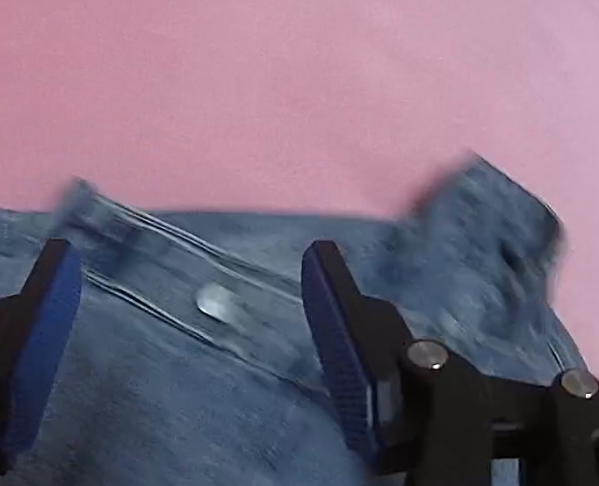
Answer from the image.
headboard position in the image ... No headboard in this image.
camera range to the point at x=413, y=143 ... 410 mm.
the point at x=280, y=42 observed depth ... 369 mm.
jeans pixel ... x=172, y=428
metal waist button in frame ... True.
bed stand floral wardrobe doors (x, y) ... No bed stand floral wardrobe doors in this image.
